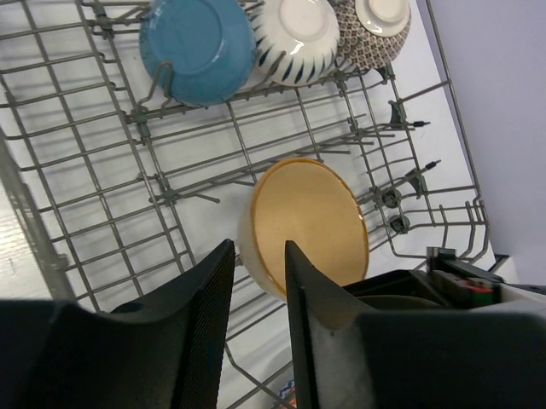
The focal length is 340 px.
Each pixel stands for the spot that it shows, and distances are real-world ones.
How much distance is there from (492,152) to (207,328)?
32.01 inches

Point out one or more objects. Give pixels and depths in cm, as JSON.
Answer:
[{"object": "white striped bowl", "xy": [294, 38], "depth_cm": 35.3}, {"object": "brown patterned bowl", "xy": [375, 30], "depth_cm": 41.4}, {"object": "teal-blue bowl", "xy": [198, 47], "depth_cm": 30.2}, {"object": "tan bowl", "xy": [307, 221], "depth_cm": 26.5}]

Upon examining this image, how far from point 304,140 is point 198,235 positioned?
7.99 inches

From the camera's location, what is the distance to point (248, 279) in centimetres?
43.5

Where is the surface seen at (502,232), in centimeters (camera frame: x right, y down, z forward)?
(53.6, 5.9, 77.0)

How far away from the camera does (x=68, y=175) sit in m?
0.344

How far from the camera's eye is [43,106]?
1.109ft

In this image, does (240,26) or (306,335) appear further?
(240,26)

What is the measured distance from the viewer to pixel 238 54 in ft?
1.036

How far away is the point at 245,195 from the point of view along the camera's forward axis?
0.432m

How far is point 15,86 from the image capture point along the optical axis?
32.6 cm

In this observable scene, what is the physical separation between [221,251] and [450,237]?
66.7 centimetres

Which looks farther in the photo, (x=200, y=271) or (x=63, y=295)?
(x=63, y=295)

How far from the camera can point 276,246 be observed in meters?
0.240

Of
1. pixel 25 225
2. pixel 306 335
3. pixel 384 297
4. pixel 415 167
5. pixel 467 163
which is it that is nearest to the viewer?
pixel 306 335

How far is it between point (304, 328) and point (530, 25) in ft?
2.555

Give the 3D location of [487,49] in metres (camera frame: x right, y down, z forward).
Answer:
(0.433, -0.315, 0.662)

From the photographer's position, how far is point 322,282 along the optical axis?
9.7 centimetres
